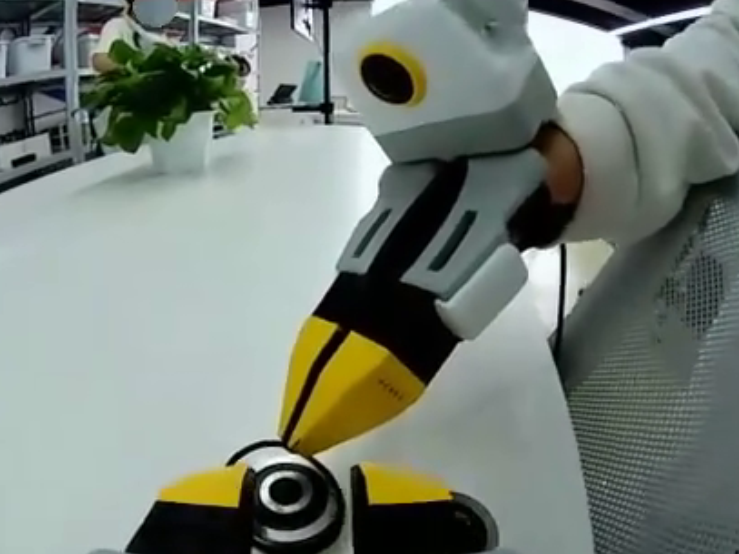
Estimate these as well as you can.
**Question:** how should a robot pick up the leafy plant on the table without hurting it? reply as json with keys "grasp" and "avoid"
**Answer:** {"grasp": "hold the white pot by its sides and keep it upright", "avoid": "pulling on or squashing the leaves"}

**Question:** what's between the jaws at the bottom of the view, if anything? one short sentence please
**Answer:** a round, shiny metal and black ringed part sits between the jaws.

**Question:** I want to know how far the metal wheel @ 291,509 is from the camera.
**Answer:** 11.8 centimetres

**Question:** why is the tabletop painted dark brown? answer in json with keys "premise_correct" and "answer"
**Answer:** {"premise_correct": false, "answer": "the tabletop isn't dark brown, it's white"}

